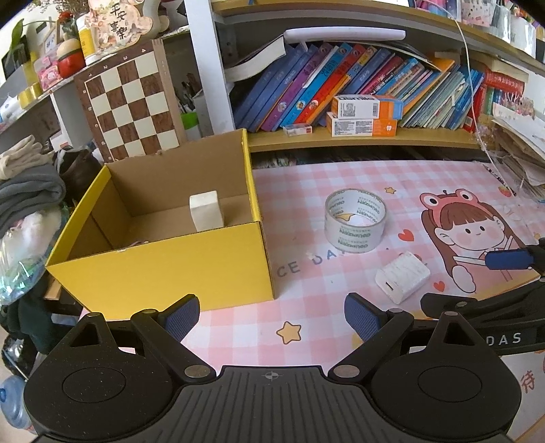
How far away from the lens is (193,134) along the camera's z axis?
0.50m

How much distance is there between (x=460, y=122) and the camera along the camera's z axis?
19.21 inches

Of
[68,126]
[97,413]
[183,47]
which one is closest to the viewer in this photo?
[97,413]

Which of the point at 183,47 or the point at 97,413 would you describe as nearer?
the point at 97,413

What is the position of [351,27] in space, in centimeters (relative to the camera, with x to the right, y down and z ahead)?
(12.7, -33.7, 29.4)

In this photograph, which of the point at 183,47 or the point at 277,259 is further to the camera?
the point at 183,47

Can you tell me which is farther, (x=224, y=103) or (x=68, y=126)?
(x=68, y=126)

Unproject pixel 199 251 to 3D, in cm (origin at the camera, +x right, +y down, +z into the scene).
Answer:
(-6.2, 1.3, 20.8)

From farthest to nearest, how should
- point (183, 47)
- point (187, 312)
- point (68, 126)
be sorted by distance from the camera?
1. point (183, 47)
2. point (68, 126)
3. point (187, 312)

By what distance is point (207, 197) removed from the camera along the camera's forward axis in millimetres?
341

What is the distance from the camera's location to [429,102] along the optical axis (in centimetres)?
45.9

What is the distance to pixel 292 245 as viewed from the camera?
1.105ft

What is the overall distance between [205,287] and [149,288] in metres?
0.06

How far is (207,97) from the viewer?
1.265 ft

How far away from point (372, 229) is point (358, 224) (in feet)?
0.22

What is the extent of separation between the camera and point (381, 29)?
0.29m

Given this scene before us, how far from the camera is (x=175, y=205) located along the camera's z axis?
416 mm

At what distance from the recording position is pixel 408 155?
2.056 feet

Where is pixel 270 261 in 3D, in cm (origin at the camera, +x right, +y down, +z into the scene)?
(-0.3, 3.2, 32.2)

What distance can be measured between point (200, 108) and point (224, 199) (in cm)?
22.0

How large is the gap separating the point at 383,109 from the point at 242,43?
41.0 centimetres

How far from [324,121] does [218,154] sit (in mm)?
274
